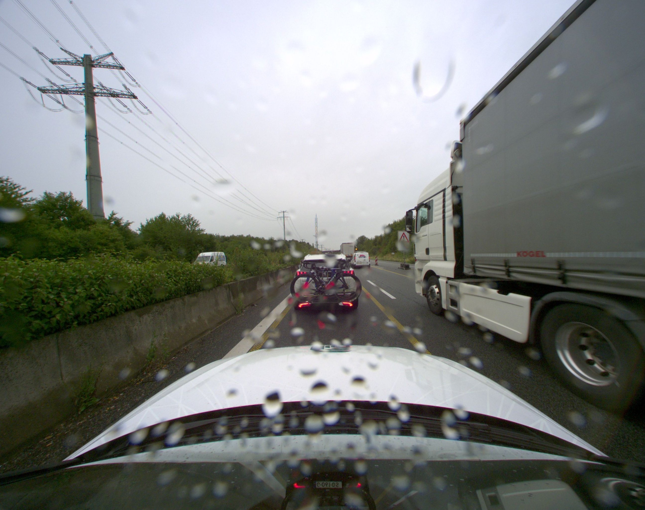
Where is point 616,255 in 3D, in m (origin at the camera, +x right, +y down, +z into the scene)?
(2.53, 0.01, 2.11)

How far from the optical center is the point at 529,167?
9.91 feet

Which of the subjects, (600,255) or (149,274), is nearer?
(600,255)

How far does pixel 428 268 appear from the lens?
20.5 feet

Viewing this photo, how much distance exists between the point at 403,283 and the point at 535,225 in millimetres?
9724

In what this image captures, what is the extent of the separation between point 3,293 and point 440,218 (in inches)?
260

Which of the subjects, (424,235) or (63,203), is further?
(63,203)

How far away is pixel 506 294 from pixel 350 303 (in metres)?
2.97

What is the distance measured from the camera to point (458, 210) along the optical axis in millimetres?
4865

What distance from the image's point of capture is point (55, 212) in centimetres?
2933

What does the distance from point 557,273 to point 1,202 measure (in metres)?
30.9

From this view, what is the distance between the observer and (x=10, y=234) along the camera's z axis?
64.1 feet

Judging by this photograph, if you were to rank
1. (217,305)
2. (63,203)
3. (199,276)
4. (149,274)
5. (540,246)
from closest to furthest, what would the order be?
(540,246) < (149,274) < (199,276) < (217,305) < (63,203)

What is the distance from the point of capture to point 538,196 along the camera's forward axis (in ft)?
9.59

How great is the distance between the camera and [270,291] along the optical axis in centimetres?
972

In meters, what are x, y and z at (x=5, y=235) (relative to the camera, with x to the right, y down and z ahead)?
(-24.57, -1.34, 18.47)

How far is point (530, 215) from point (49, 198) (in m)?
46.5

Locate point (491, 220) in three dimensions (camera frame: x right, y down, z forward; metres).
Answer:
(2.57, -0.51, 3.78)

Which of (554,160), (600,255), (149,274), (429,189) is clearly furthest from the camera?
(429,189)

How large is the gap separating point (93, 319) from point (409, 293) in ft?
29.0

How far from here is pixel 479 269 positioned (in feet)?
13.4

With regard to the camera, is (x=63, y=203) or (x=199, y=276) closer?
(x=199, y=276)

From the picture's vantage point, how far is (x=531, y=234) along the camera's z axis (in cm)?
303
